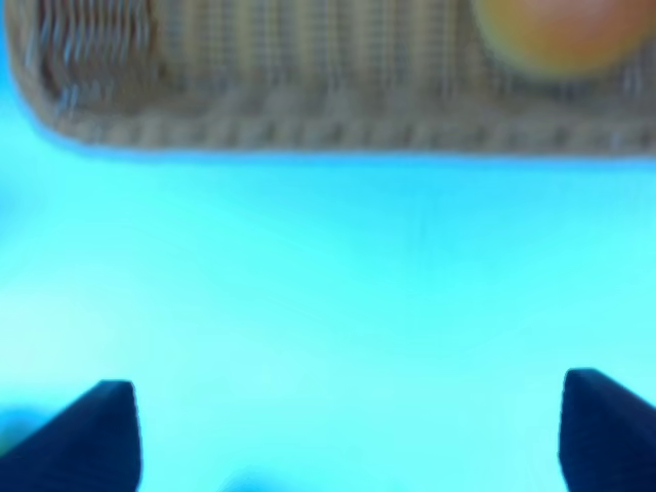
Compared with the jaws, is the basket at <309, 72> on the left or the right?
left
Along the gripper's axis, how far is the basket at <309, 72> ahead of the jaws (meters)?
0.182
